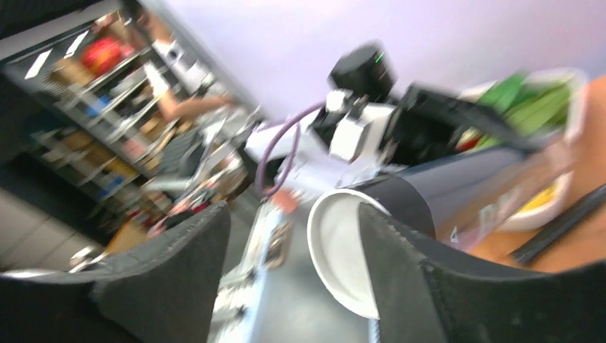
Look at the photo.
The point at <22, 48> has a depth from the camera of 358.8 centimetres.
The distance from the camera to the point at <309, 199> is 98.7 centimetres.
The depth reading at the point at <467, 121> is 28.8 centimetres.
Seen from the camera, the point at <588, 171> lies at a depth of 52.1 centimetres.
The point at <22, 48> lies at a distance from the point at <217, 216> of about 496.4 centimetres.
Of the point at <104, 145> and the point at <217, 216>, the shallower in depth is the point at <217, 216>.
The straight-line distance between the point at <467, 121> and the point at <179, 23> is 70.9 centimetres.
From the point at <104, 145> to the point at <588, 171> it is 464.8 centimetres.
